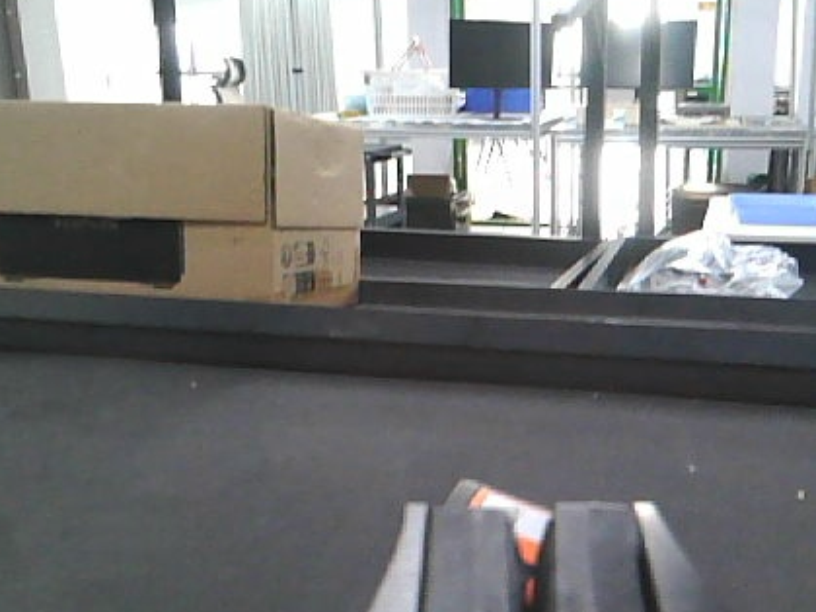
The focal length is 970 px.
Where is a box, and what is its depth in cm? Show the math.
Position in the image: (154, 199)
Endpoints: (129, 292), (137, 105)
Apparent size = sqrt((137 - 129)^2 + (292 - 105)^2) = 187 px
Actual size: about 21.9 cm
Distance from the camera = focal length * actual size / apparent size = 970 * 21.9 / 187 = 113.6 cm
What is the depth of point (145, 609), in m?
0.635
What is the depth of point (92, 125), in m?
1.112
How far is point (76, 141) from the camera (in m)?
1.120
